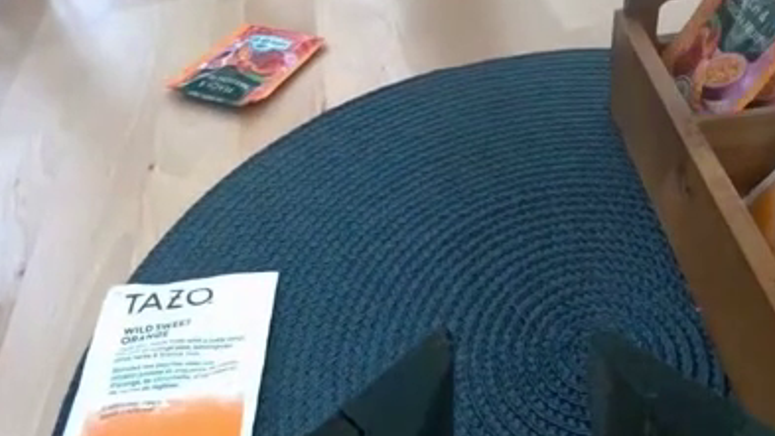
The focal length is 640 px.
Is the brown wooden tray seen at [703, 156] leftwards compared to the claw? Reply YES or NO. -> NO
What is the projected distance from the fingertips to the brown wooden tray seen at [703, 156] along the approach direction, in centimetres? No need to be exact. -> 12cm
